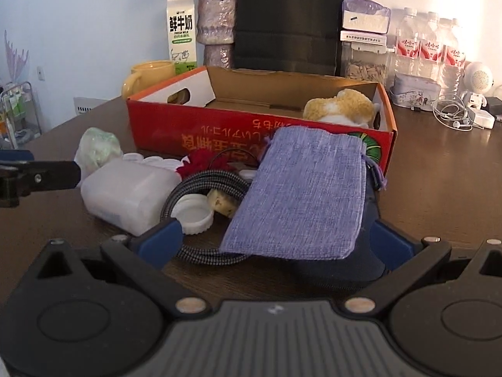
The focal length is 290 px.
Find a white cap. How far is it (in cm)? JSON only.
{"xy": [195, 218], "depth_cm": 22.8}
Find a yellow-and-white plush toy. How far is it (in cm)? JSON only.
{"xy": [340, 106], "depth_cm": 36.9}
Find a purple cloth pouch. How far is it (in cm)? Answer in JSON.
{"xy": [307, 199], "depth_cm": 21.5}
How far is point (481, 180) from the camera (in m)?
0.325
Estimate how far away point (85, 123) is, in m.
0.454
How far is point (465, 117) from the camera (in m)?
0.519
